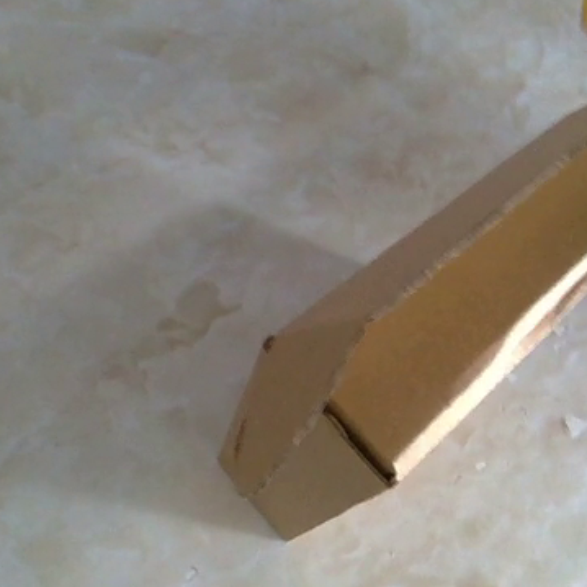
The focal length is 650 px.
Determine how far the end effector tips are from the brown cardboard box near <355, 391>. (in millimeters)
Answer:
Something like 80 millimeters.
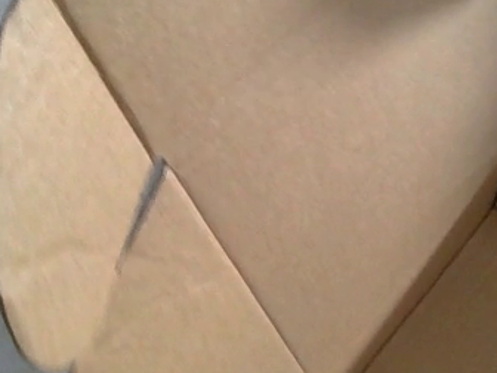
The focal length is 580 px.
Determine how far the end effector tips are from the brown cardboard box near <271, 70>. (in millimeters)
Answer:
Something like 62 millimeters.
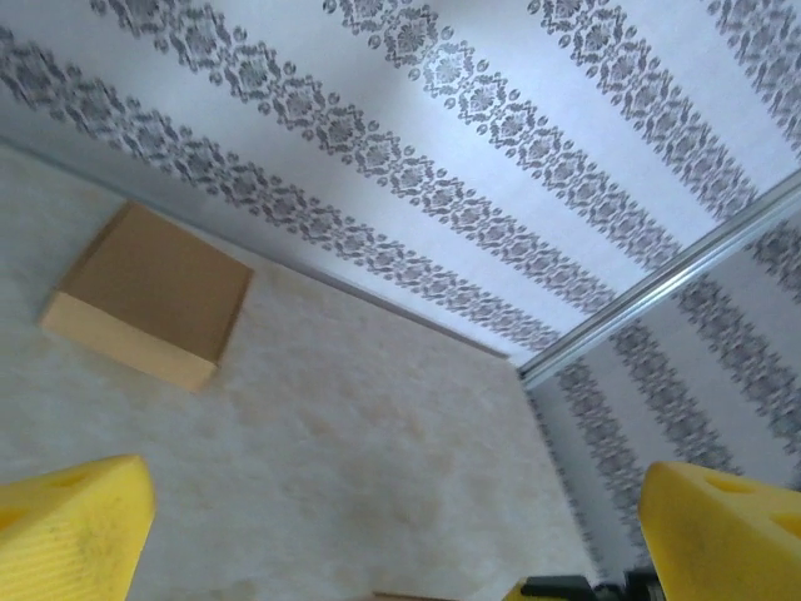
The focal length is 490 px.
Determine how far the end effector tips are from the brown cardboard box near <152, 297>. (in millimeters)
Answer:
Something like 431 millimeters.
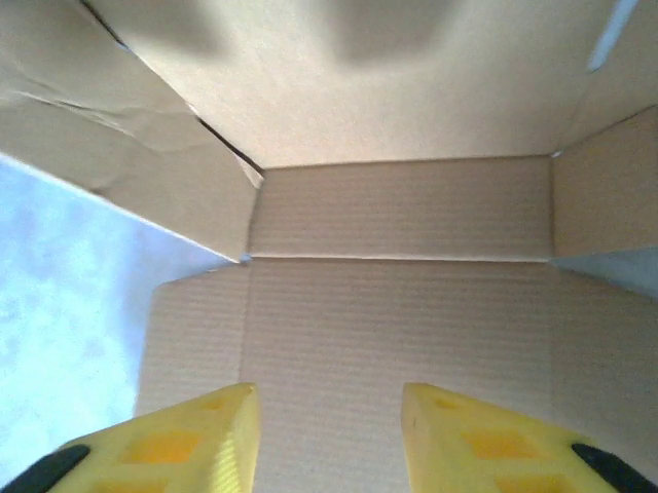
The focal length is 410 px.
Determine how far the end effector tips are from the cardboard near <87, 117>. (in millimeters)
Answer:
Something like 111 millimeters.
